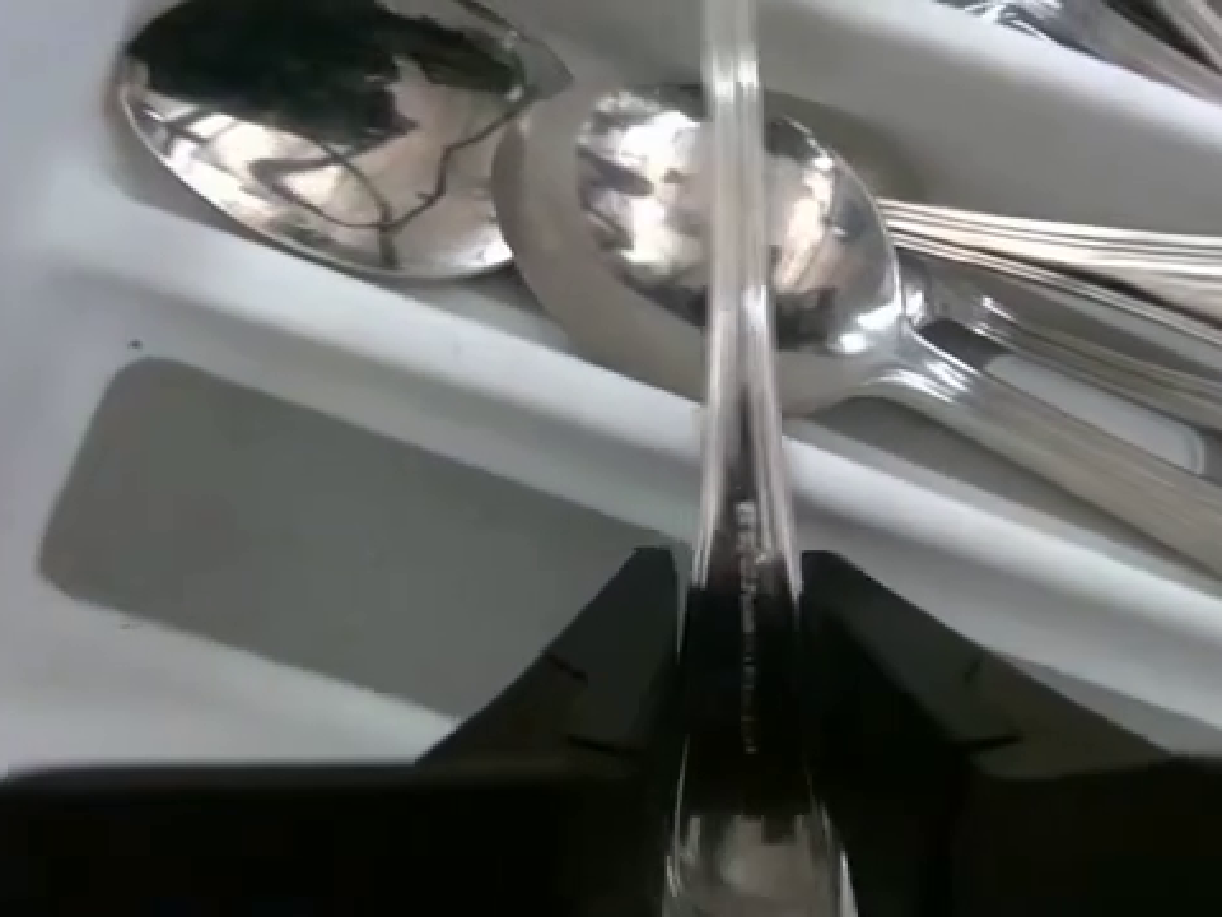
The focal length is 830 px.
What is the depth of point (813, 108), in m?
0.107
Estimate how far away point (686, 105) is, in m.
0.105
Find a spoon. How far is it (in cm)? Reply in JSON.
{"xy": [322, 110], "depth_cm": 10.1}
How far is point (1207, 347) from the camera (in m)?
0.113
